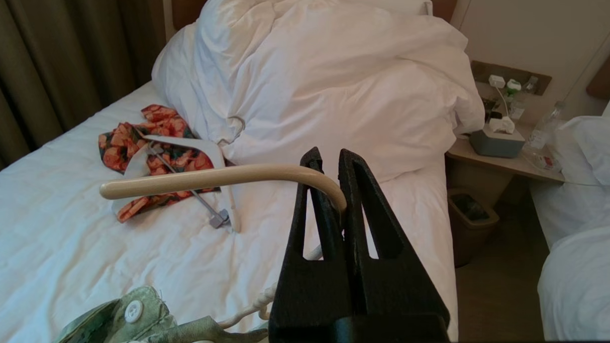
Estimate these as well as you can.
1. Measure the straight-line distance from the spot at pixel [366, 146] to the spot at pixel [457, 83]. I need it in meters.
roughly 0.39 m
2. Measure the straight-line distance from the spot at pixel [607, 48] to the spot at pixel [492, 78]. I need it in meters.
roughly 0.42 m
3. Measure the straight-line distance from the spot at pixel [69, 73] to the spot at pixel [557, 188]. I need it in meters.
roughly 2.21 m
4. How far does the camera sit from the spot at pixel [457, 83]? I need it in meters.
roughly 1.01 m
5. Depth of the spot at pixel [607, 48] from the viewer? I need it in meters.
roughly 1.29 m
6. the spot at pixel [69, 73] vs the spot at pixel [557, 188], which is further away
the spot at pixel [69, 73]
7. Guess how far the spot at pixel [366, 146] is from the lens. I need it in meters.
roughly 0.89 m
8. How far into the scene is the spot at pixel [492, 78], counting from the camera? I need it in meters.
roughly 1.45 m
